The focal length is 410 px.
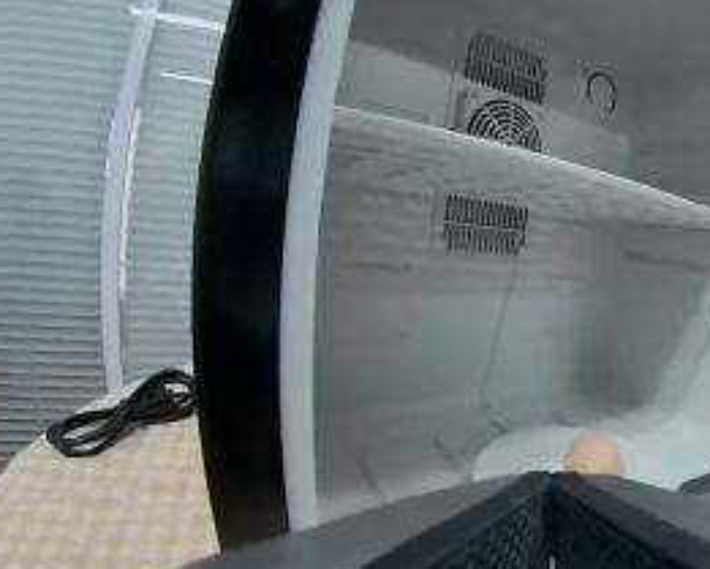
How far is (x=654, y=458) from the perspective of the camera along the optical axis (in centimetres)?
26.0

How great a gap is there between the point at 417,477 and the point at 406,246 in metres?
0.178

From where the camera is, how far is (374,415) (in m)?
0.352

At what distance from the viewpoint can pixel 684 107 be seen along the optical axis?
0.982 ft

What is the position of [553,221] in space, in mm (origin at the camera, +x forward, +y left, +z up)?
(373, -192, 64)

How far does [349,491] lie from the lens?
260 mm

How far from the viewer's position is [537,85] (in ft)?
1.114

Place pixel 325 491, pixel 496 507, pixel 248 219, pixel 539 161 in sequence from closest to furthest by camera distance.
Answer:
pixel 496 507
pixel 248 219
pixel 539 161
pixel 325 491

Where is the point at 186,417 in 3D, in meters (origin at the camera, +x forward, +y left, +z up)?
(0.466, 0.189, -0.141)

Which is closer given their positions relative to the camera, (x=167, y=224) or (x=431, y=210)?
(x=431, y=210)

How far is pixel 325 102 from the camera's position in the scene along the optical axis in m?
0.110

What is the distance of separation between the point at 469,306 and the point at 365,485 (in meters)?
0.179

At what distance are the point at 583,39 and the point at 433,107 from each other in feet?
0.582

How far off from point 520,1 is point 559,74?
0.088 m

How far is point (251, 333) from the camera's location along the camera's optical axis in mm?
112

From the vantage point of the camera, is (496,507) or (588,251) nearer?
(496,507)

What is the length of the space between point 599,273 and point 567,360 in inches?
4.19

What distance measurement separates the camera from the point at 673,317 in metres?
0.316

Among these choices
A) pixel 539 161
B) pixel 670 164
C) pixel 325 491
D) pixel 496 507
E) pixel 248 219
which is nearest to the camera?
pixel 496 507

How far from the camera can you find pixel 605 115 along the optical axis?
1.192 ft

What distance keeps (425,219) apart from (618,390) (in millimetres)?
289

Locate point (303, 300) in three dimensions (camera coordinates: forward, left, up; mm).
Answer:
(117, 14, -4)

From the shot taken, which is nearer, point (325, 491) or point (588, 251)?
point (325, 491)
